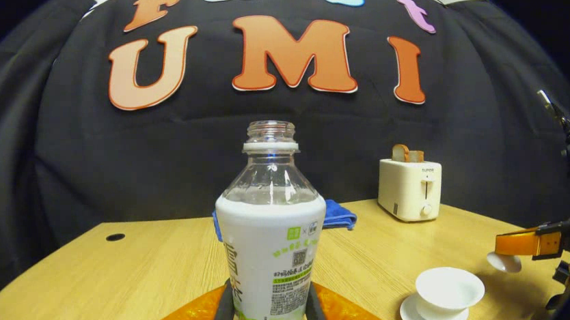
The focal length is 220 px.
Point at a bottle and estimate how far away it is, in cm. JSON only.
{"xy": [269, 204], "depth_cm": 9.0}
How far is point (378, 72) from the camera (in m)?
0.50
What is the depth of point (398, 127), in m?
0.55
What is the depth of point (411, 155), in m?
0.47
